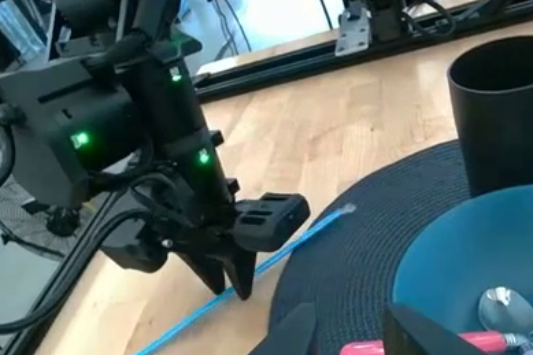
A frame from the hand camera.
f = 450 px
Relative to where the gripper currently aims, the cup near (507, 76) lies 14 cm to the right and 6 cm up.
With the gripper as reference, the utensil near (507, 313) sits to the right.
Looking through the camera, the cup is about 32 cm away.
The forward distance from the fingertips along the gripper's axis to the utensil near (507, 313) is 15 cm.
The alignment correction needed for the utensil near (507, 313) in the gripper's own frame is 12 cm to the right and 8 cm down.
